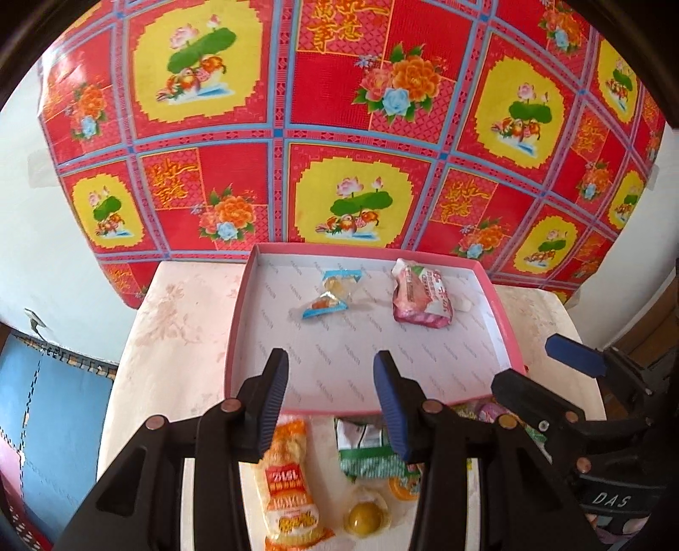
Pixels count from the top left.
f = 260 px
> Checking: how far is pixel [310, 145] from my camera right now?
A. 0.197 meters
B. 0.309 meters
A. 0.197 meters
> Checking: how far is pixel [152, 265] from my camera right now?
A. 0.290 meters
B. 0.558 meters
A. 0.290 meters
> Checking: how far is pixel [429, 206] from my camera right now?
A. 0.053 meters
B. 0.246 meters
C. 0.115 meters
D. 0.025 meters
B. 0.246 meters
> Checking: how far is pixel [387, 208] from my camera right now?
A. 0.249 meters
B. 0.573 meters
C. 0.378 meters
A. 0.249 meters
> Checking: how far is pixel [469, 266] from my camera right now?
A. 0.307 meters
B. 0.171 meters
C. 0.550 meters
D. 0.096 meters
A. 0.307 meters
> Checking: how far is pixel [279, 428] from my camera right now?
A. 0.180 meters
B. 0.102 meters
A. 0.180 meters
